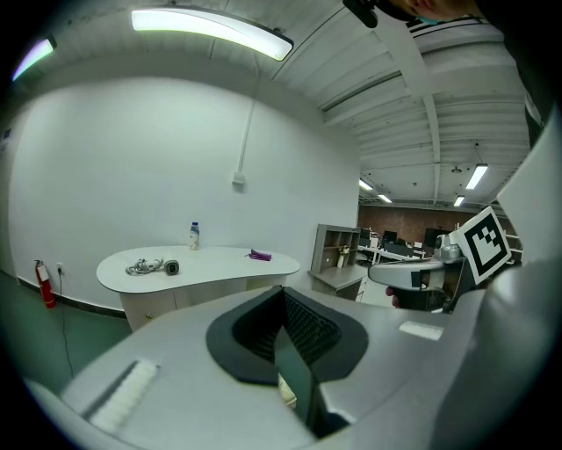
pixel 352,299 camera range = 165 cm
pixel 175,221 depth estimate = 85 cm
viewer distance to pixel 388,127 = 142 cm
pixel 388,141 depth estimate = 174 cm
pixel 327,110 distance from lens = 144 cm
